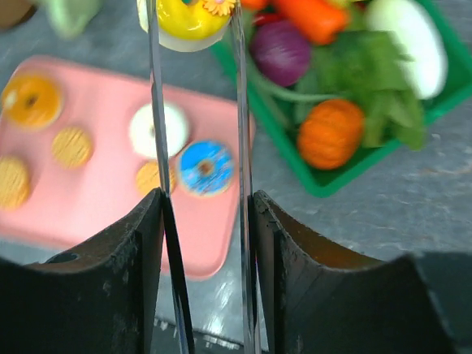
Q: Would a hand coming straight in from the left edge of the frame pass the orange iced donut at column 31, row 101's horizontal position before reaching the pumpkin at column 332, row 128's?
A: yes
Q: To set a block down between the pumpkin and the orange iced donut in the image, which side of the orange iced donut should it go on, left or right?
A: right
